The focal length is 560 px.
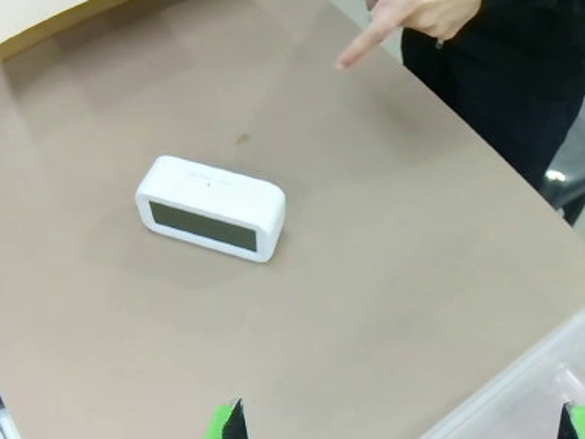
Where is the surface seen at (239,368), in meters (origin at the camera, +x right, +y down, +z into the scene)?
(-0.050, 0.133, 0.497)

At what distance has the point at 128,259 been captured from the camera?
55.4 centimetres

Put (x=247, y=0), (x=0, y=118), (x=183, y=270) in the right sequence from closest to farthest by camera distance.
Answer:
(x=183, y=270) < (x=0, y=118) < (x=247, y=0)

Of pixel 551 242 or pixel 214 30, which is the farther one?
pixel 214 30

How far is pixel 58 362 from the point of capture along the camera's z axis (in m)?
0.50

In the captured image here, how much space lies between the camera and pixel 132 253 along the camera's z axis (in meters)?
0.56

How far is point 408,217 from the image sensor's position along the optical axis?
0.59 m

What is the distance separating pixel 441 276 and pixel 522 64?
333 millimetres

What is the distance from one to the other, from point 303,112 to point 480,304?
0.30m

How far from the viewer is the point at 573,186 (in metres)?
1.25

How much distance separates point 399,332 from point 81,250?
13.03 inches

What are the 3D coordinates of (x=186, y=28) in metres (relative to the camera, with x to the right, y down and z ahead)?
(-0.150, -0.262, 0.742)

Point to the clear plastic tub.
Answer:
(551,414)

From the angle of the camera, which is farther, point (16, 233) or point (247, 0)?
point (247, 0)

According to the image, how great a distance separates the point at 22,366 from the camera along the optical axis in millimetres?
492

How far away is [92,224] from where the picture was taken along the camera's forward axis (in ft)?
1.89

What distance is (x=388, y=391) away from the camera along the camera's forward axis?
0.49 metres

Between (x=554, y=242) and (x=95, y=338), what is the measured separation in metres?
0.49
